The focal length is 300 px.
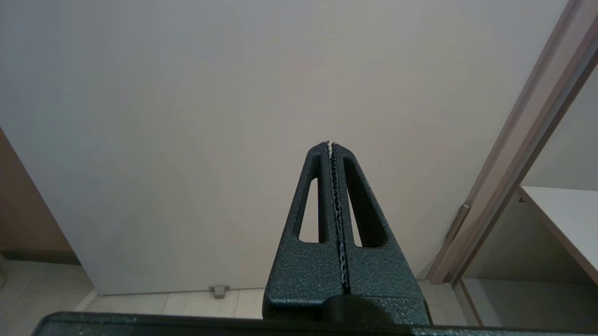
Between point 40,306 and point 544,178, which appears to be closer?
point 544,178

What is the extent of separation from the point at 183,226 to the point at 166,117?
278 mm

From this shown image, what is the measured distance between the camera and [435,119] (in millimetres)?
556

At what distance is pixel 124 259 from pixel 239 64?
0.586m

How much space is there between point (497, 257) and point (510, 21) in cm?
63.4

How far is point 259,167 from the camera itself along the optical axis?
60.0cm

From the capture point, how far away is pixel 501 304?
84.6 cm

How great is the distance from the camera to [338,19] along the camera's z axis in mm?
442

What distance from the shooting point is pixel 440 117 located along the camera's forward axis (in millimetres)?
555

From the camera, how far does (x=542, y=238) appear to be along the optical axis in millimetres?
755

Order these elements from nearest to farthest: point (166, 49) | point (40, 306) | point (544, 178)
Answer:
point (166, 49) < point (544, 178) < point (40, 306)

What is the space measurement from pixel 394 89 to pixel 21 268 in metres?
1.106

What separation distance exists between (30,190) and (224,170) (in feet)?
1.761

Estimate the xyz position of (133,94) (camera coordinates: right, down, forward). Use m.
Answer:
(-0.273, -0.125, 0.492)

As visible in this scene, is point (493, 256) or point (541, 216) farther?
point (493, 256)

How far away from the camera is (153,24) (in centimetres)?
43.0

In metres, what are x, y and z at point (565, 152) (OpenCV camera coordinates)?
(0.526, -0.034, 0.579)

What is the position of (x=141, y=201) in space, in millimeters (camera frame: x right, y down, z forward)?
(-334, 67, 633)

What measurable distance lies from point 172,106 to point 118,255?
45.3 cm

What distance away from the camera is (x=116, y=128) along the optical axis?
527mm

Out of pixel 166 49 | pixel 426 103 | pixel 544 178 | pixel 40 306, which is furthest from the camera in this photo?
pixel 40 306

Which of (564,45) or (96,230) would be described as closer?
(564,45)

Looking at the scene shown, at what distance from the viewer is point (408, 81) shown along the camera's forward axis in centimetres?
50.7
